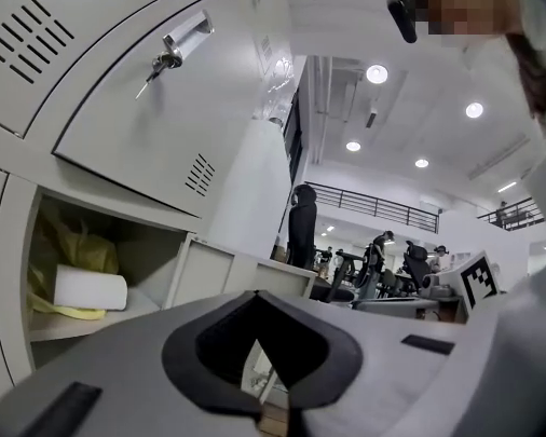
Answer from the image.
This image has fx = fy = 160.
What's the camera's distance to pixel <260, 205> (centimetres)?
47.7cm
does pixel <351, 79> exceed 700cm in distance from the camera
no
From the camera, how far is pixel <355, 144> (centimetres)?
532.2cm
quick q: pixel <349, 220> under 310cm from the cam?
no
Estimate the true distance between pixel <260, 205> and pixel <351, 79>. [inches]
206.1in
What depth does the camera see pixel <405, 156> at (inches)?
194.6in
